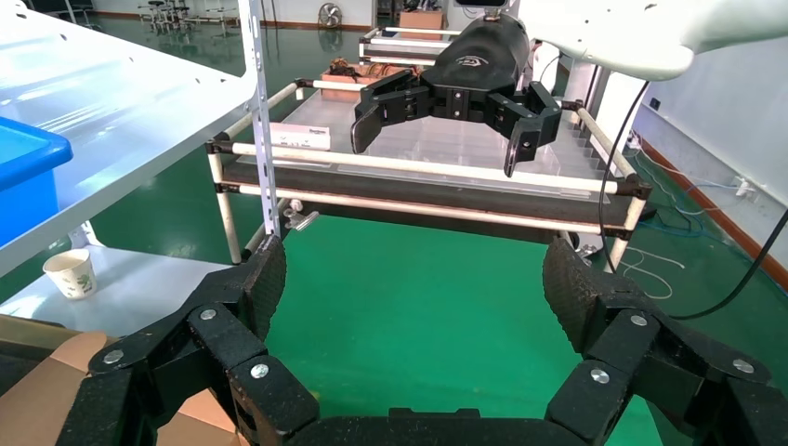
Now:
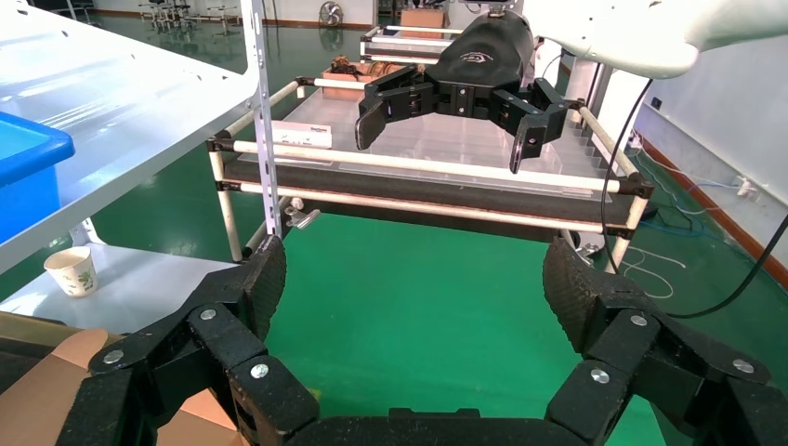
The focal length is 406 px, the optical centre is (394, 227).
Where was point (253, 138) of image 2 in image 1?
[251, 141]
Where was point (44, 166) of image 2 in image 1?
[42, 170]
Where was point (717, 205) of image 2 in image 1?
[716, 206]
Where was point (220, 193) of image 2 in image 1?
[219, 195]
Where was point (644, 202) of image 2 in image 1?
[642, 203]
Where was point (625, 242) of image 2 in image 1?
[624, 243]
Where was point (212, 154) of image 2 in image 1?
[211, 156]
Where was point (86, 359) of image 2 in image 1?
[86, 359]
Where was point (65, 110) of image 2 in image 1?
[64, 113]
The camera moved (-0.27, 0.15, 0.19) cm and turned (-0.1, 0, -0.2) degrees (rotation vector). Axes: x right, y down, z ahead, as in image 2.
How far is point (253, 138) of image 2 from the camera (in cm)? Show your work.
Same point in image 1: (251, 141)
Lens distortion: small
Without the rotation = (251, 141) rotated by (0.1, 0, 0.2) degrees = (251, 140)
Parallax in x = 251 - 253 = -2 px, too small to triangulate
Estimated depth ≈ 113.4 cm
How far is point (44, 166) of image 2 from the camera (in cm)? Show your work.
Same point in image 1: (42, 170)
Lens distortion: small
Without the rotation = (42, 170) rotated by (0.1, 0, 0.2) degrees = (42, 168)
Parallax in x = 42 - 44 = -2 px, too small to triangulate
Estimated depth ≈ 28.7 cm
